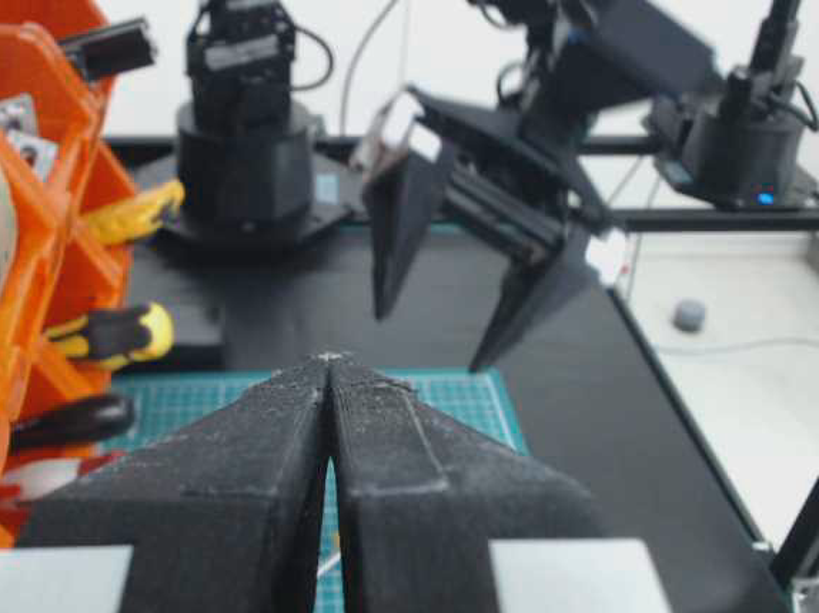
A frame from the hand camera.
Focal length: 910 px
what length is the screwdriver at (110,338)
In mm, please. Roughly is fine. About 51 millimetres.
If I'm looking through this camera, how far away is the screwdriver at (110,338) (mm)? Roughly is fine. Close to 397 millimetres.
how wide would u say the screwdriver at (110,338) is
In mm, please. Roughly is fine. I'd put it at 27 millimetres.
